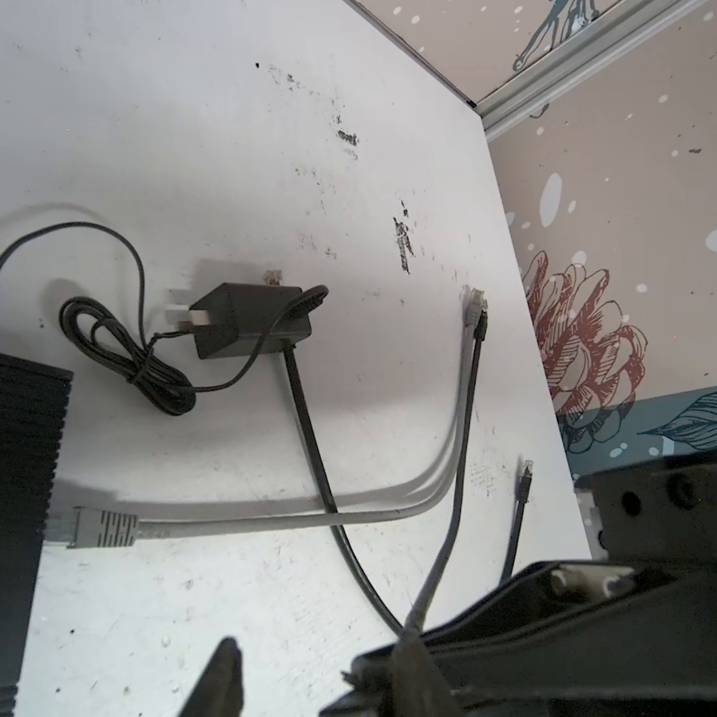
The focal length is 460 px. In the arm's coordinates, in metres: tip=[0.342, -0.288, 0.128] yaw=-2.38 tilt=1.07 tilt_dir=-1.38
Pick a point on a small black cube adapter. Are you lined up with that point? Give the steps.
Small black cube adapter: pixel (242, 306)
Where the gripper would land, going straight down: (91, 623)
Error right in the image ≈ 0.032 m
Error up in the image ≈ 0.122 m
Image right, in the arm's axes = (cos(yaw), sin(yaw)) = (cos(-2.38), sin(-2.38)) = (-0.724, -0.690)
Image up, in the arm's axes = (-sin(yaw), cos(yaw)) = (0.690, -0.724)
Move = error right × image right + error up × image up = 0.032 × (-0.724, -0.690) + 0.122 × (0.690, -0.724) = (0.061, -0.110) m
New position = tip + move = (0.342, -0.288) + (0.061, -0.110) = (0.403, -0.398) m
Length of the move = √(0.061² + (-0.110)²) = 0.126 m
Lined up (within 0.02 m)? 0.126 ≥ 0.02, so no
